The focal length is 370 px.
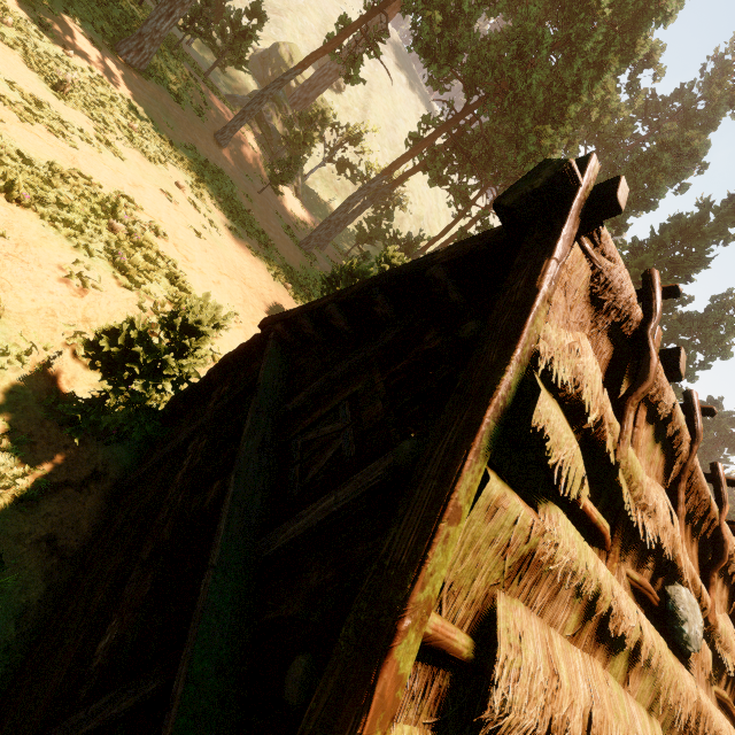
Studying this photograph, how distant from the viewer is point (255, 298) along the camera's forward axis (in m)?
15.9

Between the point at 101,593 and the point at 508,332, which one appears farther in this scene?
the point at 101,593

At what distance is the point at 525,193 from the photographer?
9.70ft

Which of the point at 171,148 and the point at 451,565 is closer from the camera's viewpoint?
the point at 451,565

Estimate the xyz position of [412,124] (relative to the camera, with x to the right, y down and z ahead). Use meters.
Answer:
(8.61, -46.10, 69.75)

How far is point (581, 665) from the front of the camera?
2340mm

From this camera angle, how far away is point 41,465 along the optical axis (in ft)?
19.2

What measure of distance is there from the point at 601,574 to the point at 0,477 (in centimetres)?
736

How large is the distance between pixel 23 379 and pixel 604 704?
8.47 metres

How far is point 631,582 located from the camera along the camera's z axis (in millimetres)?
3309

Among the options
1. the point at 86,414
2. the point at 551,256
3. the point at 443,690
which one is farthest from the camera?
the point at 86,414

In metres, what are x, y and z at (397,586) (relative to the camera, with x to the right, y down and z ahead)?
(0.14, 1.00, 1.69)

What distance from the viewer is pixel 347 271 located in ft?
53.0

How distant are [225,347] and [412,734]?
1063 cm

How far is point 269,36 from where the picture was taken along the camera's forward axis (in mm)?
45250

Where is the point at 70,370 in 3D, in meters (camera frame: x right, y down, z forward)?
(-5.69, 0.06, 7.05)

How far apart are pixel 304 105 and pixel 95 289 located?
3467 cm

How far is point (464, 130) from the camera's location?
27781mm

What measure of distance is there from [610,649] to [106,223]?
12.1 meters

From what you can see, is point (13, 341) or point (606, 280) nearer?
point (606, 280)

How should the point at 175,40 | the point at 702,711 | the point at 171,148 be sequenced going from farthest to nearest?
the point at 175,40 → the point at 171,148 → the point at 702,711

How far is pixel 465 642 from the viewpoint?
1.82m

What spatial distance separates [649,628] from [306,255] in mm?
26733
